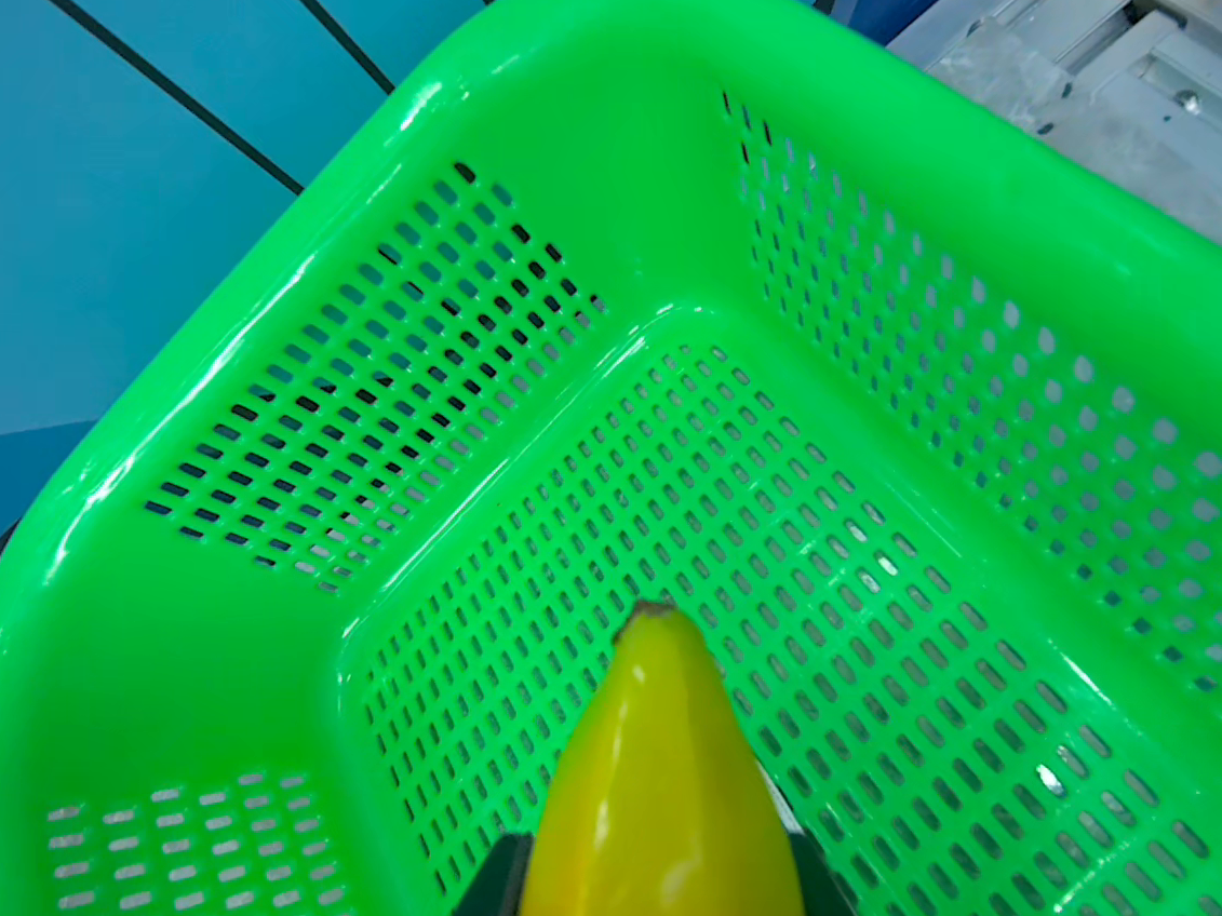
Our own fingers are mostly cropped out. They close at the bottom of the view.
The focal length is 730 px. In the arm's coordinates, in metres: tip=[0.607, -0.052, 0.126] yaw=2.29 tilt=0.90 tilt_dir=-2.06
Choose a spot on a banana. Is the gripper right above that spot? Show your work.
Banana: at (650, 724)
Spot straight below the gripper: (659, 873)
Gap right in the image ~ 0.007 m
Gap up in the image ~ 0.016 m
Image right, in the arm's axes = (cos(yaw), sin(yaw)) = (cos(2.29), sin(2.29)) = (-0.659, 0.752)
Image up, in the arm's axes = (-sin(yaw), cos(yaw)) = (-0.752, -0.659)
Move = gap right * image right + gap up * image up = 0.007 * (-0.659, 0.752) + 0.016 * (-0.752, -0.659) = (-0.017, -0.005) m
New position = tip + move = (0.607, -0.052) + (-0.017, -0.005) = (0.590, -0.057) m
Distance to move = sqrt((-0.017)**2 + (-0.005)**2) = 0.018 m
Lined up (within 0.02 m)? 0.018 < 0.02, so yes
